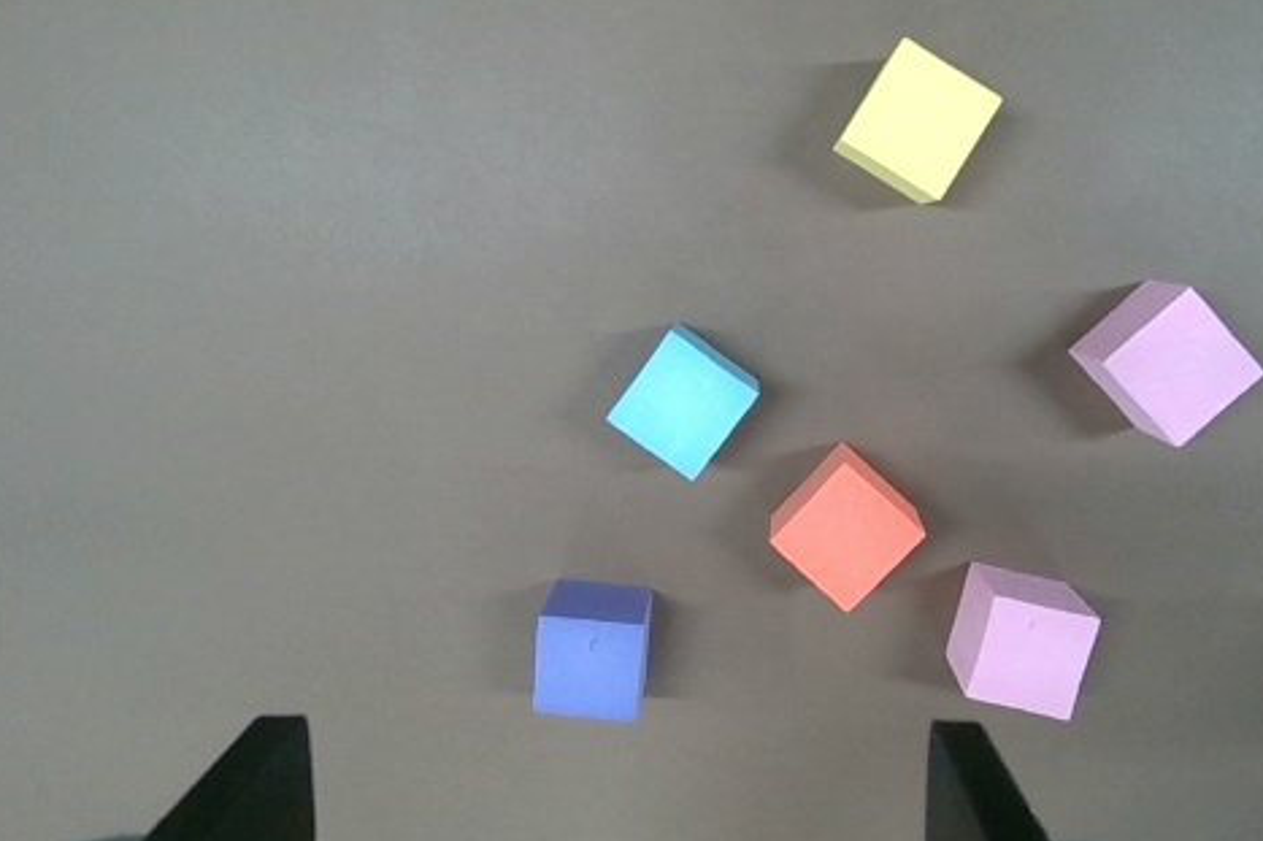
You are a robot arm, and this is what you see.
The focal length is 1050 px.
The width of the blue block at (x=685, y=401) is 2.3 inches.
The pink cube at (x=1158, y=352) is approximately 3.1 inches in width.
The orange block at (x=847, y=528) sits 22.5 inches from the camera.
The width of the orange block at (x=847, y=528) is 2.5 inches.
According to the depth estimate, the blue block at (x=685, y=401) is 22.4 inches from the camera.
